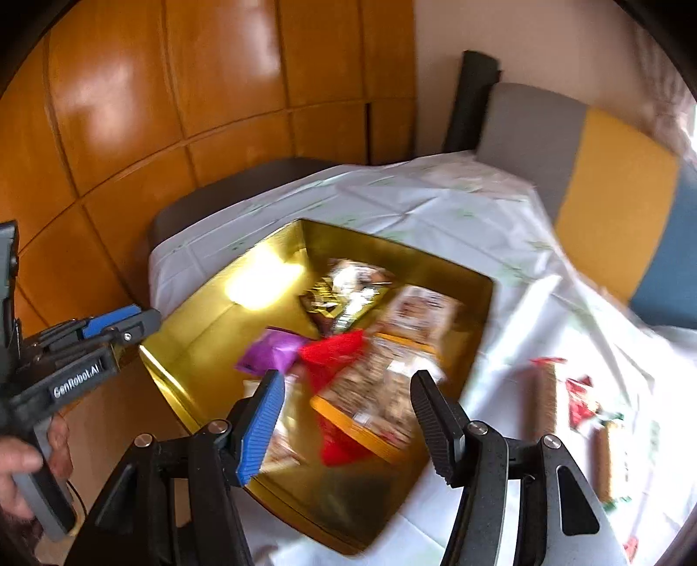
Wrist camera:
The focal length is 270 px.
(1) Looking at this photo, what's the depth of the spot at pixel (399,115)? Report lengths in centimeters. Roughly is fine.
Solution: ~108 cm
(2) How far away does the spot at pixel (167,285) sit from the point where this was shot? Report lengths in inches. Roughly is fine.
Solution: ~14 in
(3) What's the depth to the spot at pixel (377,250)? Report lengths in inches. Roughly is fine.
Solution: ~13 in
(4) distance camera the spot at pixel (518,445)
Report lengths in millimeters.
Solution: ~64 mm
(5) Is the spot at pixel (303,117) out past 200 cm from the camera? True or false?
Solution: False
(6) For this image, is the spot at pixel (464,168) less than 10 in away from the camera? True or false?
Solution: False
